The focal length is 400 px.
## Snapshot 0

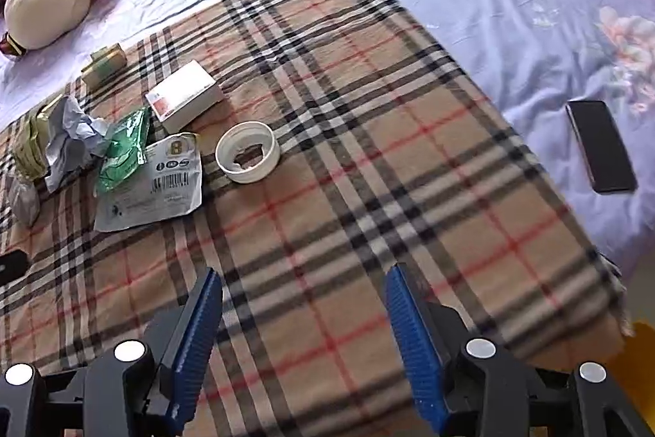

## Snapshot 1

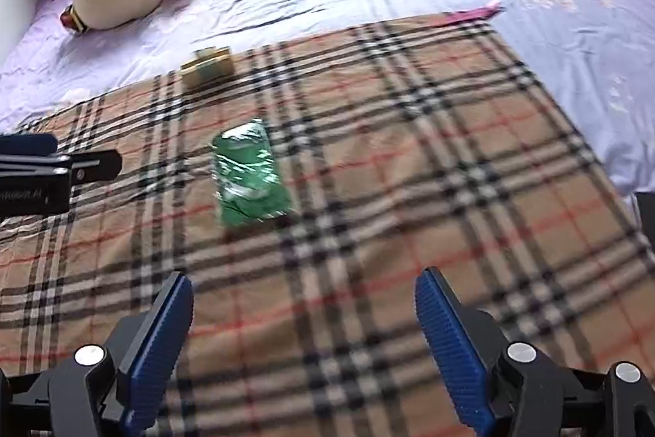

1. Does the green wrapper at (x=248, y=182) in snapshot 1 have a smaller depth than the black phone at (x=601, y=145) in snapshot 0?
Yes
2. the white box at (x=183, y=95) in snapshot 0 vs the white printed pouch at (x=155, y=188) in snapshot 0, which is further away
white box
